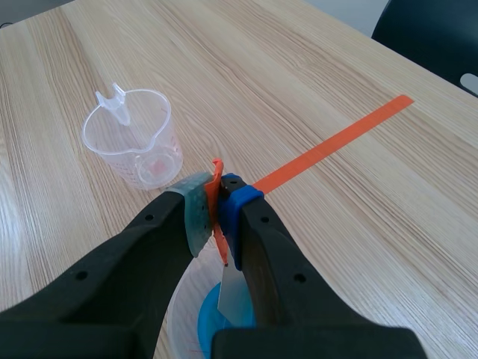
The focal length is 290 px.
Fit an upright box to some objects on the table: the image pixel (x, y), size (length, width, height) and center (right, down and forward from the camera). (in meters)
- clear plastic measuring cup: [132, 131], [0.086, 0.084, 0.086], [-0.110, -0.040, 0.332] m

